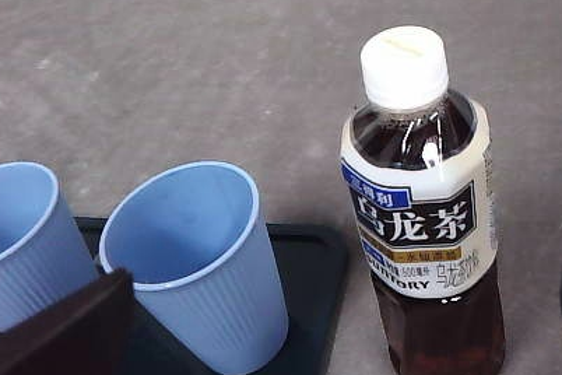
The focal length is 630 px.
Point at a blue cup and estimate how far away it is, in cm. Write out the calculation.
Position in the image: (188, 234)
Edge pixels: (139, 186), (287, 330)
Size in pixels = sqrt((287 - 139)^2 + (330 - 186)^2) = 206 px
Real size: about 11.8 cm
Depth = focal length * real size / size in pixels = 630 * 11.8 / 206 = 36.1 cm
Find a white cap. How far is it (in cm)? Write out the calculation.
Position in the image: (401, 60)
Edge pixels: (362, 75), (445, 61)
Size in pixels = sqrt((445 - 362)^2 + (75 - 61)^2) = 84 px
Real size: about 2.9 cm
Depth = focal length * real size / size in pixels = 630 * 2.9 / 84 = 21.8 cm
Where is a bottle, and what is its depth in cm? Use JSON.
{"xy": [417, 144], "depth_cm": 22.5}
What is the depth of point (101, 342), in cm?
10.9
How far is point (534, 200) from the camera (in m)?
0.42
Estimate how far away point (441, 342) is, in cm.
29.5
